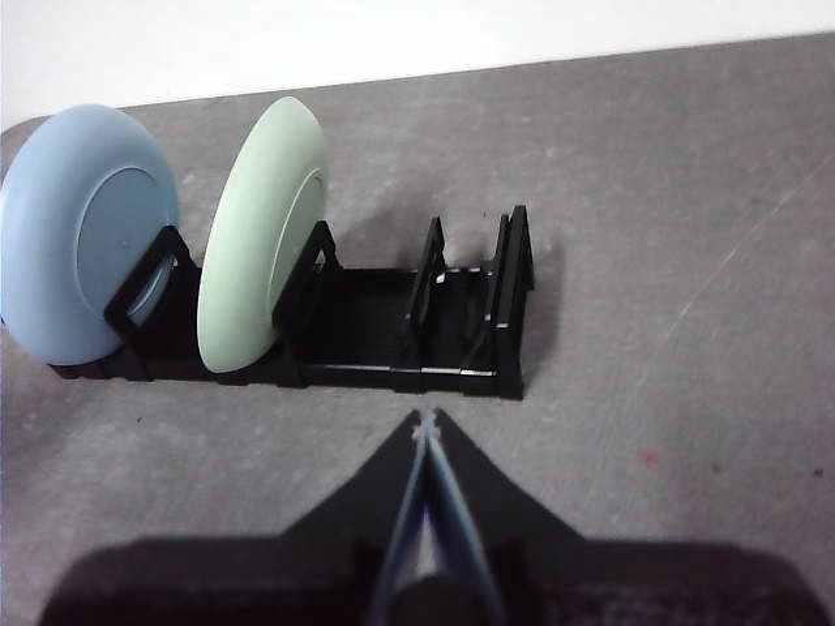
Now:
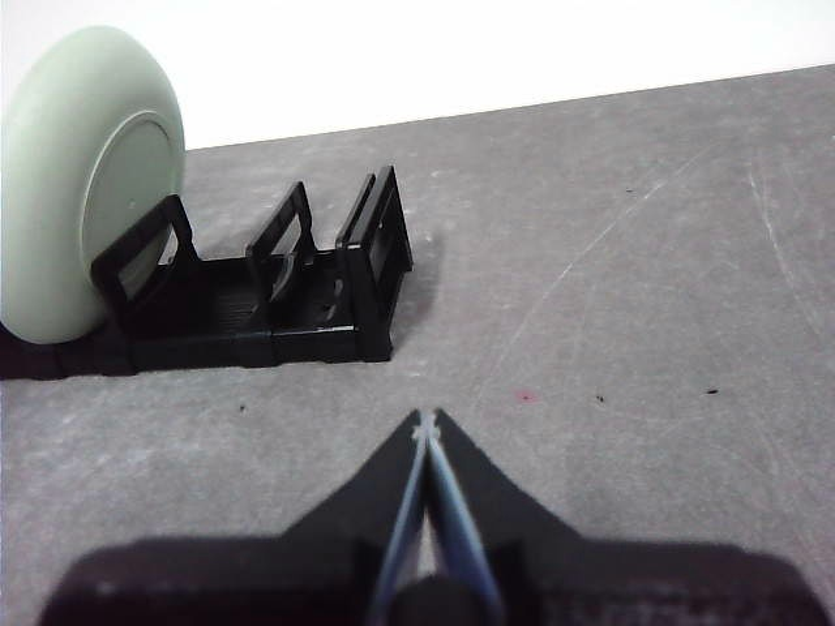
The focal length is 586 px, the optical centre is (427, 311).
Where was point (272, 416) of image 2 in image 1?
hidden
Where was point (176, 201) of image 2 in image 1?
[324, 226]
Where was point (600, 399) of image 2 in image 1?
[716, 469]
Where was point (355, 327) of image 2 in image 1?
[494, 372]
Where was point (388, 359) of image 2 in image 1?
[521, 398]
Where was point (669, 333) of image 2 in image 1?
[784, 400]
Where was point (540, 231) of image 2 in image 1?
[661, 250]
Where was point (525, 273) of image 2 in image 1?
[646, 305]
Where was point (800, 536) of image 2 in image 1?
out of view
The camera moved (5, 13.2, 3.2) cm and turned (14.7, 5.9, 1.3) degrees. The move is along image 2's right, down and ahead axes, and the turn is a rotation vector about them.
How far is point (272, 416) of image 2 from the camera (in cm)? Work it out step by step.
In image 1: hidden, so can't triangulate
Depth ≈ 32.3 cm
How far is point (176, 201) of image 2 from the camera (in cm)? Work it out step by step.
In image 1: (324, 226)
Lens distortion: small
Without the rotation = (324, 226) rotated by (-14.7, -5.9, -1.3) degrees = (260, 380)
Disparity in y = 380 − 201 = 179 px
Pixels from centre = 380 − 311 = 69 px
Depth = (focal length × move down − pixels from centre × move ahead) ÷ disparity = (586 × 13.2 − 69 × 3.2) ÷ 179 = (7735.2 − 220.8) ÷ 179 = 7514.4 ÷ 179 = 42.0 cm
